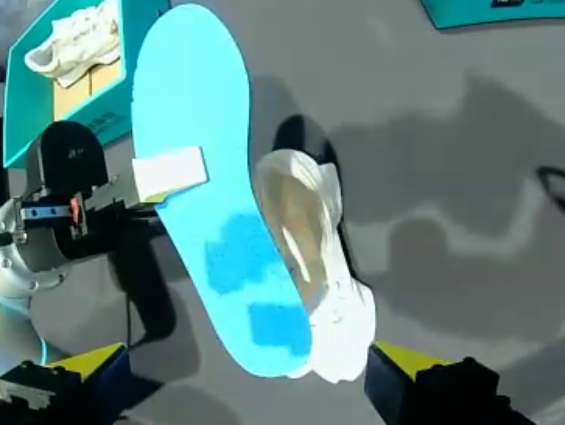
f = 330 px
Operator: how far behind the spot at pixel (526, 246), depth-wise, is the spot at pixel (14, 84) (inches)?
Robot: 6.2 inches
Operator: Estimate how far from the lens the spot at pixel (228, 95) is. (in inches)
Robot: 7.2 inches
Operator: what is distance of the spot at pixel (430, 231) to the camera
(in inches)
Robot: 15.2 inches
Operator: Which sits further from the lens, the spot at pixel (352, 397) or the spot at pixel (176, 237)?
Robot: The spot at pixel (352, 397)
Operator: What's the distance between the spot at pixel (430, 231) and the spot at pixel (352, 397) (inches)?
Robot: 10.0 inches
Operator: What's the camera's distance to the spot at pixel (203, 119) (inches)?
Robot: 7.3 inches
